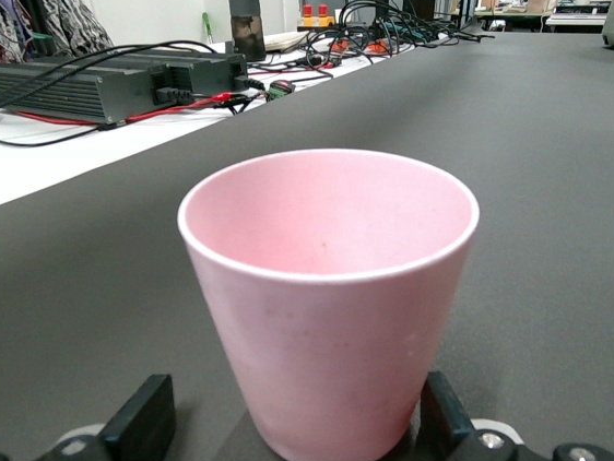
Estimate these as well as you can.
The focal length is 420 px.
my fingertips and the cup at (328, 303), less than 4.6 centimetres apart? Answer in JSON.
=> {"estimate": false}
